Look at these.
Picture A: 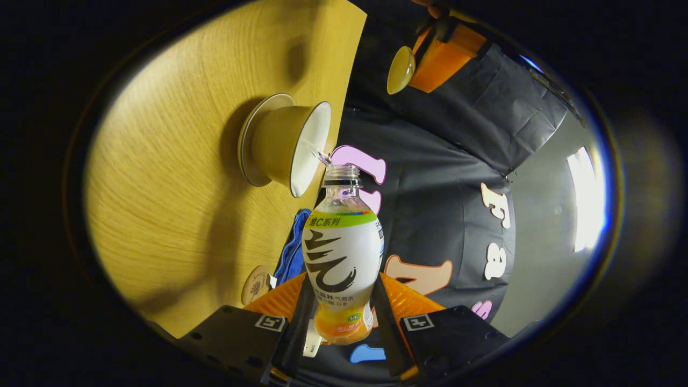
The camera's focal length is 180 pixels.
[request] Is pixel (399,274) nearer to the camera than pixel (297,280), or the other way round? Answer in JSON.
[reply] {"answer": "pixel (297,280)"}
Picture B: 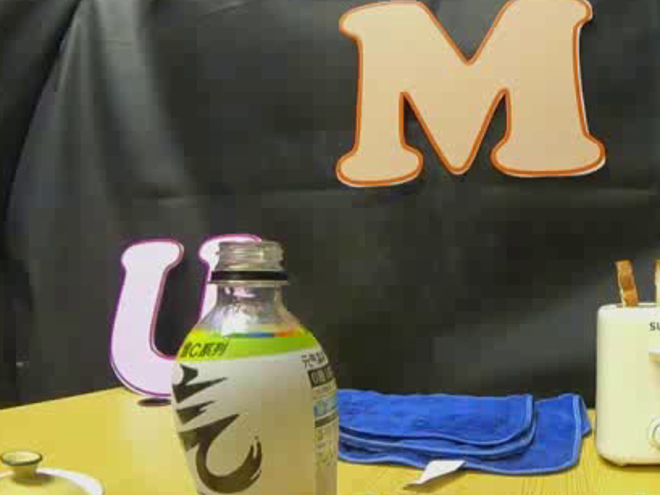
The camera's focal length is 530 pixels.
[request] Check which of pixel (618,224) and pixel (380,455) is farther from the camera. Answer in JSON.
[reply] {"answer": "pixel (618,224)"}
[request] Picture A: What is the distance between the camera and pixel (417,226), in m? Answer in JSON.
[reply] {"answer_m": 0.662}
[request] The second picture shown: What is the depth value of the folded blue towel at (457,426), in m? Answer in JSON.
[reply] {"answer_m": 0.544}
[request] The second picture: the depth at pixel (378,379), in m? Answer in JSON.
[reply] {"answer_m": 0.715}
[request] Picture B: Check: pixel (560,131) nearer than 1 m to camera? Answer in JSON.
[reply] {"answer": true}
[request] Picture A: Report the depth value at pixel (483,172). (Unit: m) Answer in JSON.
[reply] {"answer_m": 0.798}
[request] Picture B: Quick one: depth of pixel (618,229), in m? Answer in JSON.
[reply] {"answer_m": 0.603}
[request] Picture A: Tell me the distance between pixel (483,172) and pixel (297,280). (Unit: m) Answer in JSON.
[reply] {"answer_m": 1.146}
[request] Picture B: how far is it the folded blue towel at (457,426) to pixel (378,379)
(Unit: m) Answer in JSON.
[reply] {"answer_m": 0.186}
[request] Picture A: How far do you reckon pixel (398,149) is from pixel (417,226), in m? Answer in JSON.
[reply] {"answer_m": 0.421}
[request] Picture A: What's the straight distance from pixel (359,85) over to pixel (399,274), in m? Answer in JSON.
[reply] {"answer_m": 1.046}
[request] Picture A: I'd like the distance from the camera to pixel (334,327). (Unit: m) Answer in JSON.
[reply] {"answer_m": 0.110}
